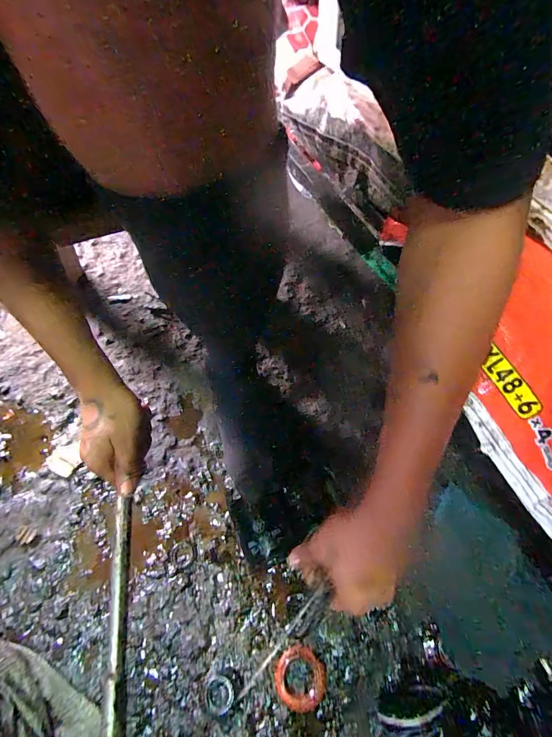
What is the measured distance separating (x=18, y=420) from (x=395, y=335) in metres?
0.57

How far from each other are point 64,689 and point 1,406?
392 mm

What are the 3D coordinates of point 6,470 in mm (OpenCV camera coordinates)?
(-387, 147, 523)

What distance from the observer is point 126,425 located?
37.2 centimetres

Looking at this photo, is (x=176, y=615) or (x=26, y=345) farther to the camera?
(x=26, y=345)

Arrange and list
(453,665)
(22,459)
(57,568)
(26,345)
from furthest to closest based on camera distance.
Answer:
(26,345) > (22,459) > (57,568) > (453,665)

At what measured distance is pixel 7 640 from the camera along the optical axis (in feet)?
1.35

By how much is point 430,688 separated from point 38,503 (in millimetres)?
524

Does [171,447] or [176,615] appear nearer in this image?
[176,615]

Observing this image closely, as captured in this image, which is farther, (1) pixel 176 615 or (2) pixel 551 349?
(1) pixel 176 615

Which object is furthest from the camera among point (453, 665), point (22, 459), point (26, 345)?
point (26, 345)

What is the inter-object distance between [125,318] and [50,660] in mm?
473

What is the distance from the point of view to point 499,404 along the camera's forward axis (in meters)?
0.39

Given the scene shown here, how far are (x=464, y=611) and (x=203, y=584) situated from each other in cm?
31.1

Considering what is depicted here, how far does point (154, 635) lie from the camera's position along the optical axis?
0.42m

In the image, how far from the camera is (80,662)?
0.41m

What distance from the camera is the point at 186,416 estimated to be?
570mm

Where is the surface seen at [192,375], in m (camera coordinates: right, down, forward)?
(-0.136, 0.011, 0.593)

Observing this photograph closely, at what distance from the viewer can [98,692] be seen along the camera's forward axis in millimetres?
396

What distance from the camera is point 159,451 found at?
53.1cm

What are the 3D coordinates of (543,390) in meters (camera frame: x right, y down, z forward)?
(0.263, 0.021, 0.357)

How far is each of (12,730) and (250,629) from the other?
0.24m

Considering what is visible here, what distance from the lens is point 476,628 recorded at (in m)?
0.42
